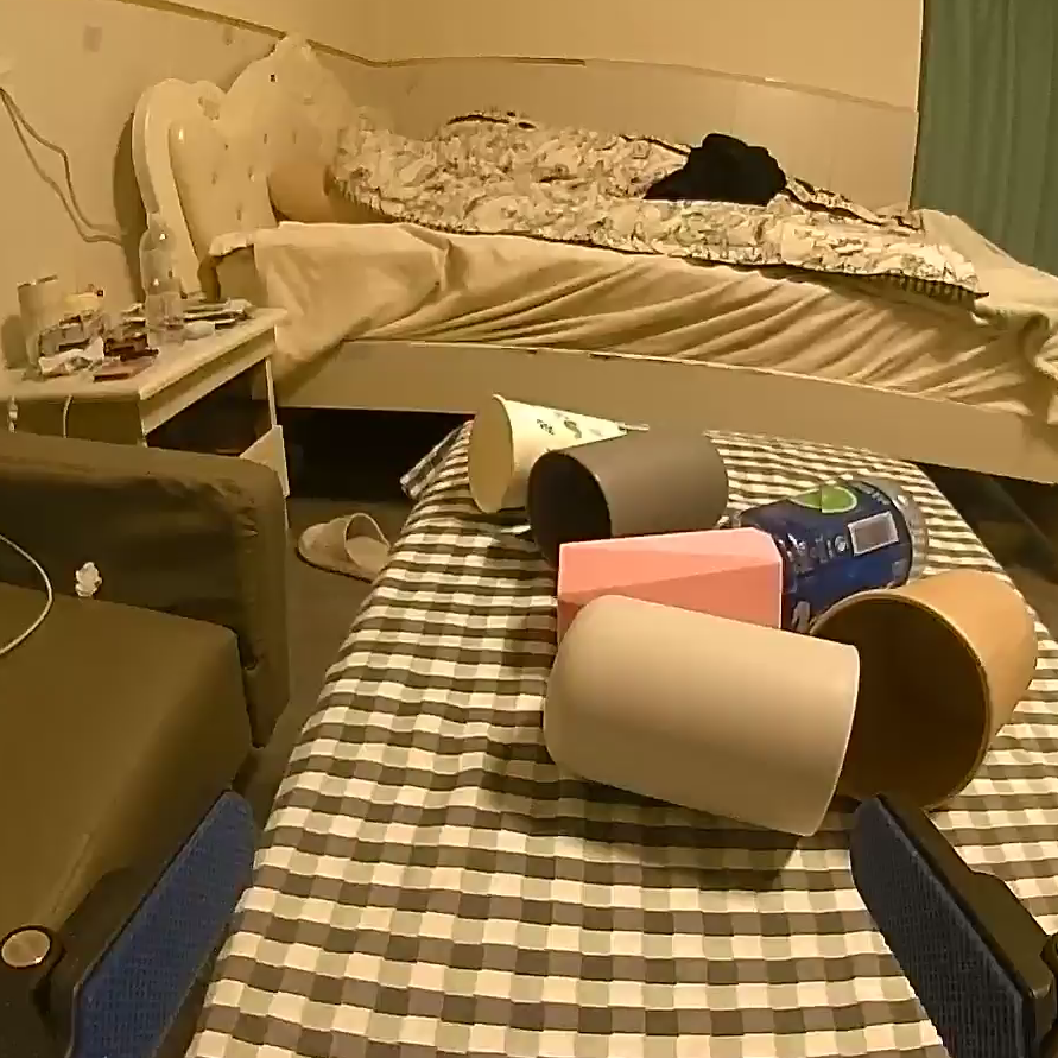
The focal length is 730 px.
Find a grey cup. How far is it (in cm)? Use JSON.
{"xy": [626, 495], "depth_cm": 35.8}
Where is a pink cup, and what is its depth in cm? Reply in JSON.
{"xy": [673, 578], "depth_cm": 29.8}
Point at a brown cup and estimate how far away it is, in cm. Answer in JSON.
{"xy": [929, 683], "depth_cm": 29.4}
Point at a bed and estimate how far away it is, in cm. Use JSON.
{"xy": [673, 297], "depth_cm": 122.3}
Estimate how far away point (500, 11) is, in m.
2.074
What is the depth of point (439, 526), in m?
0.425
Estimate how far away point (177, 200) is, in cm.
115.2
